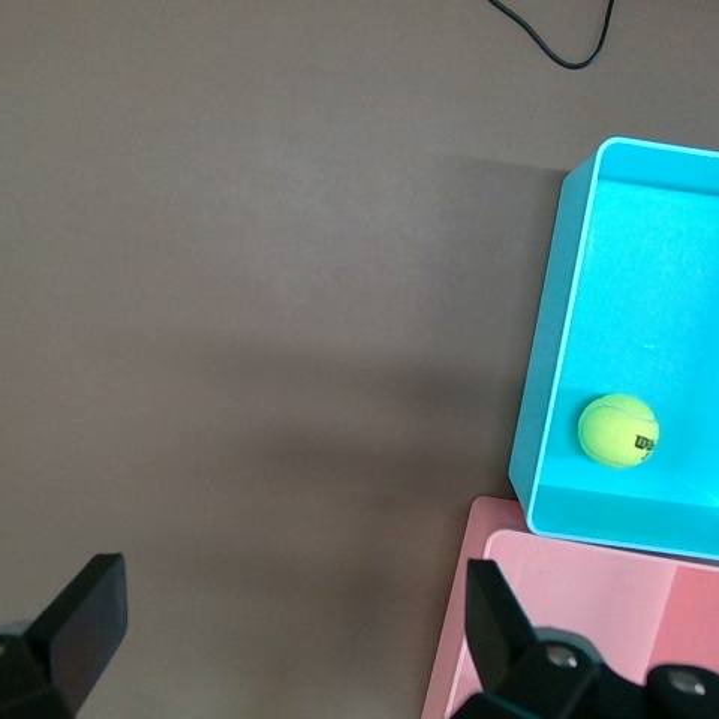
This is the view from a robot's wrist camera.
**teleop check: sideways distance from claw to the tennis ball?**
Right: 259 mm

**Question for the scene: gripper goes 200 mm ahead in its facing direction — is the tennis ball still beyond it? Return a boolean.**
True

